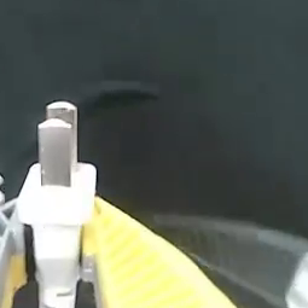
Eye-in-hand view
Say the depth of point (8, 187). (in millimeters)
approx. 305 millimeters
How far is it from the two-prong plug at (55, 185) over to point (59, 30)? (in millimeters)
approx. 248 millimeters
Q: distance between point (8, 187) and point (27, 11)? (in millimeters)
approx. 117 millimeters
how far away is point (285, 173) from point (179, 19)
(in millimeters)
approx. 129 millimeters
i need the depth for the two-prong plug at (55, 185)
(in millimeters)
approx. 120 millimeters
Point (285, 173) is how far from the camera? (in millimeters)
approx. 396 millimeters
